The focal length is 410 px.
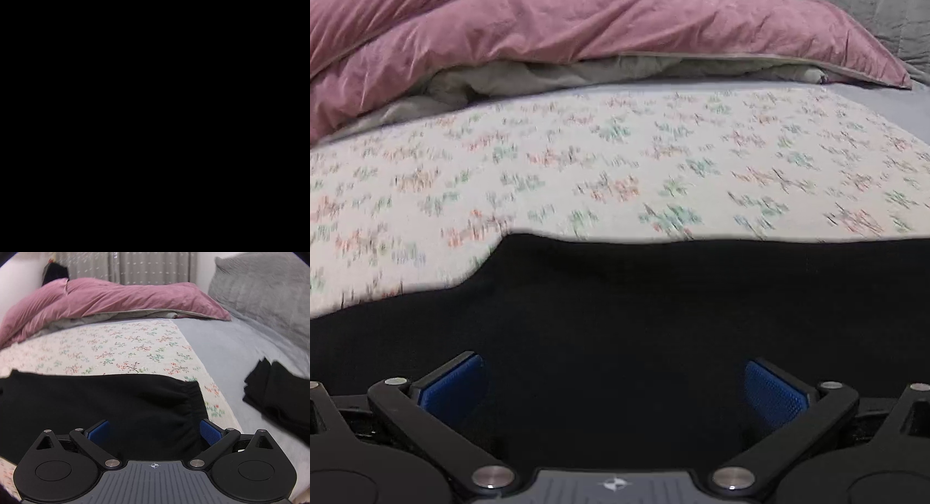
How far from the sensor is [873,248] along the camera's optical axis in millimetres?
257

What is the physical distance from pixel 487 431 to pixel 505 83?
0.593 m

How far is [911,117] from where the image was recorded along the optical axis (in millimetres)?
607

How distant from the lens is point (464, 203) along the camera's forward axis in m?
0.342

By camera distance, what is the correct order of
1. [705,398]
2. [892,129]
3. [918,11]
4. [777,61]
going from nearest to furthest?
[705,398] < [892,129] < [777,61] < [918,11]

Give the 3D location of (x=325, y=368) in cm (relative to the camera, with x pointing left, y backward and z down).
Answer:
(14.9, -16.1, 5.8)

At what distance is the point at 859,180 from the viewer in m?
0.380

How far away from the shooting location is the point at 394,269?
26.5cm

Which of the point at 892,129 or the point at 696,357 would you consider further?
the point at 892,129

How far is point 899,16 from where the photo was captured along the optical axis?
0.914 metres

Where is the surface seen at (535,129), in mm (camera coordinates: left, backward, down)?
(103, -482, -152)

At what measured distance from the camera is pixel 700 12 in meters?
0.665

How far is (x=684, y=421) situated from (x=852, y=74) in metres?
0.926

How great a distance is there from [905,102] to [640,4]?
60.9 cm

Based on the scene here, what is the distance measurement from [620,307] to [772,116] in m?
0.454

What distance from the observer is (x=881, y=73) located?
789mm

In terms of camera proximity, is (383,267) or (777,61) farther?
(777,61)

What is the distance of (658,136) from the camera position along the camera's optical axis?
0.457 metres

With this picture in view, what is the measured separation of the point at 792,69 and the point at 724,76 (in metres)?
0.155

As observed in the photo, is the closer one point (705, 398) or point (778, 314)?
point (705, 398)

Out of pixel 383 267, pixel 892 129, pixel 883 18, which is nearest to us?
pixel 383 267

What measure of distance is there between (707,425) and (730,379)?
2.9 centimetres

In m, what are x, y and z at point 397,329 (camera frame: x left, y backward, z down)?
(0.114, -0.185, 0.039)
